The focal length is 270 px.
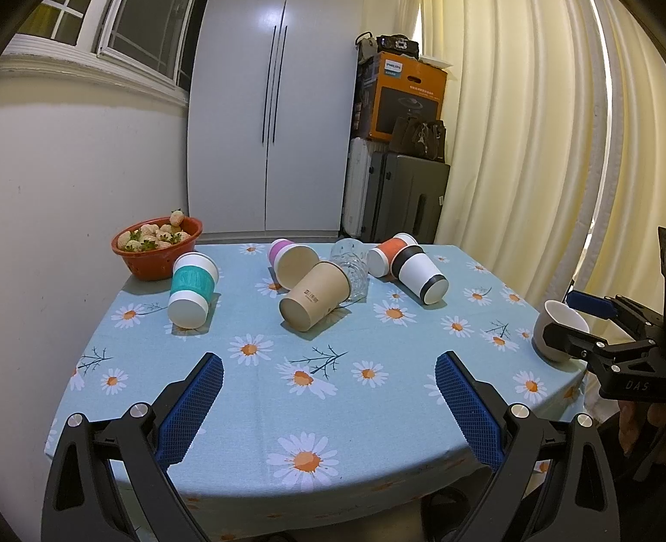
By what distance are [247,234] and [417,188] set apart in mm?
1096

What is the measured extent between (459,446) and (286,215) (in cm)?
165.2

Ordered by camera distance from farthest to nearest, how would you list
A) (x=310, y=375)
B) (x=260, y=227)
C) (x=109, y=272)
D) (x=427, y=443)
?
(x=260, y=227) → (x=109, y=272) → (x=310, y=375) → (x=427, y=443)

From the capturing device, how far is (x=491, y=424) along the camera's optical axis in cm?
6.1

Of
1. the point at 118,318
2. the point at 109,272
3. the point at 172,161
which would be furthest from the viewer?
the point at 172,161

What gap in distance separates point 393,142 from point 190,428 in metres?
1.453

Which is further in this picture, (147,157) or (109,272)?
(147,157)

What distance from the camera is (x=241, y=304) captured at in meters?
0.382

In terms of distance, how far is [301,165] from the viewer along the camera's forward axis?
5.146 ft

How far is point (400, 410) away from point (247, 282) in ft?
1.037

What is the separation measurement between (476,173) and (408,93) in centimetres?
59.1

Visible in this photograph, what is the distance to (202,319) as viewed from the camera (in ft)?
1.020

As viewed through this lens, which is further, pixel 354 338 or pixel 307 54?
pixel 307 54

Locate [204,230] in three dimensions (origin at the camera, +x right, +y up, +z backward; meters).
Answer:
(-0.842, 0.271, -1.601)

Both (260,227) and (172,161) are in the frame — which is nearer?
(172,161)

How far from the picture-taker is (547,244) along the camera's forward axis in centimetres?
75.7

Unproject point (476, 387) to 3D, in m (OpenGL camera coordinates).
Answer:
(0.051, -0.041, -0.079)

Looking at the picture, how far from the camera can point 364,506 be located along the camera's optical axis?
19.5 centimetres

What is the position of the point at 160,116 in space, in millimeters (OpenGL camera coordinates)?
(-814, 745, -914)

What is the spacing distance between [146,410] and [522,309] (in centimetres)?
59.0

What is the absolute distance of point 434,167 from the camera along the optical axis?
3.975 ft

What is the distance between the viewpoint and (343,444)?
0.676 feet

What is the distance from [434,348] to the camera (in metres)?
0.335
